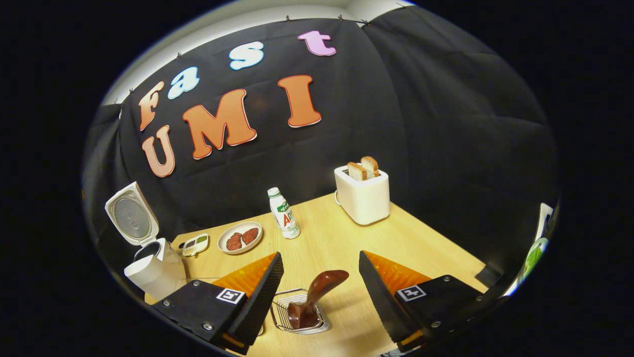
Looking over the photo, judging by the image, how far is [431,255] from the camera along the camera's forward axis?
0.266 m

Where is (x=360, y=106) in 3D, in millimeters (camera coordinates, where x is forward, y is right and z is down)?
(752, 227, -433)

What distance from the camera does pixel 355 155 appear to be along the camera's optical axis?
82.7cm

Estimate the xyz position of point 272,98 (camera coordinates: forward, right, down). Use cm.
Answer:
(66.4, -21.4, -43.2)

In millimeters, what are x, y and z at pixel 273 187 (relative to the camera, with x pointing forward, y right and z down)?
(797, -218, 48)

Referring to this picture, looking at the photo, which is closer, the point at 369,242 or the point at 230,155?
the point at 369,242

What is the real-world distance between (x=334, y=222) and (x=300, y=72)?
2.614 ft

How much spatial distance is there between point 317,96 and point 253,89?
323mm

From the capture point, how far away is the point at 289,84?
65.6 cm

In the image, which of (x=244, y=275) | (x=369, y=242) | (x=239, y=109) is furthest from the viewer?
(x=239, y=109)

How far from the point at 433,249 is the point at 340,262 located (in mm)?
237

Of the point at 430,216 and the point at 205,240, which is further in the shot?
the point at 430,216

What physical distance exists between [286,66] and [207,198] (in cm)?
89.9

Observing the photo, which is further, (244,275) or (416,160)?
(416,160)

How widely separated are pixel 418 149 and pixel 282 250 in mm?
870

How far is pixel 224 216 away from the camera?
0.791 m

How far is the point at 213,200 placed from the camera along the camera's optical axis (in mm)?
752

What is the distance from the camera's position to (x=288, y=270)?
35.8 cm

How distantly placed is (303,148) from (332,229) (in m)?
0.458

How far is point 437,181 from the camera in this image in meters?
0.687

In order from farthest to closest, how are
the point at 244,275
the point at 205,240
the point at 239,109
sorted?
the point at 239,109
the point at 205,240
the point at 244,275

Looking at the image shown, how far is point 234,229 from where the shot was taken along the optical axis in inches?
24.37

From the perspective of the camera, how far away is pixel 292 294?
10.71 inches
